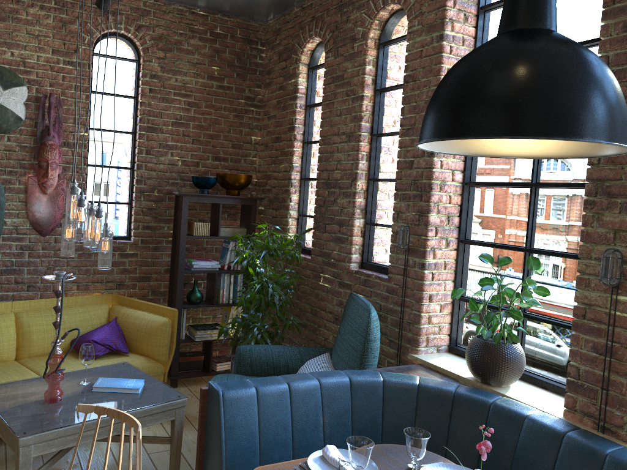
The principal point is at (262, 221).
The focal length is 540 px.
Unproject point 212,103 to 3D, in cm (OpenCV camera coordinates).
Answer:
(-46, -108, 494)

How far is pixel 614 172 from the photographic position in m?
2.19

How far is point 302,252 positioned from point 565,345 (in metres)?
2.25

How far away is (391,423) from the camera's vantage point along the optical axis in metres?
2.63

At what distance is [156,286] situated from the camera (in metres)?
4.82

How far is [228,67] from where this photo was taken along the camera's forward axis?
4973mm

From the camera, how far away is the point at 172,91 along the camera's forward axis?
4770 mm

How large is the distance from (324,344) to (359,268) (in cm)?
65

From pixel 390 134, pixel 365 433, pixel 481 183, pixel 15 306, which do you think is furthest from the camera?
pixel 15 306

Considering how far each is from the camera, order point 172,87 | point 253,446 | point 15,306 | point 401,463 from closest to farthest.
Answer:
point 401,463 → point 253,446 → point 15,306 → point 172,87

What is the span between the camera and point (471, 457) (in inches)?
96.7

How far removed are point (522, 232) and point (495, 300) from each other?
0.40m

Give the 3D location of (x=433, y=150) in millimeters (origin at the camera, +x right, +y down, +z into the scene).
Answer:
(526, -217, 1663)

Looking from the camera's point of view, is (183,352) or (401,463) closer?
(401,463)

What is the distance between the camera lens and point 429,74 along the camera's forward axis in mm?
3146

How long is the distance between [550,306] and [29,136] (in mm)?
3816

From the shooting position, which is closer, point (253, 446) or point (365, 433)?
point (253, 446)

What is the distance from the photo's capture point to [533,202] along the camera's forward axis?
283 cm

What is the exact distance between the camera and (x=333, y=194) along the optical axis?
398 cm

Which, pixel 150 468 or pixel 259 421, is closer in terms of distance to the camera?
pixel 259 421

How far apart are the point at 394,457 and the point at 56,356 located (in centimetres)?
180

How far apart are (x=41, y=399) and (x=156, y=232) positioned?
2071mm

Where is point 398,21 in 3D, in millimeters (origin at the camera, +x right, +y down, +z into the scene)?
(912, -1347, 3631)
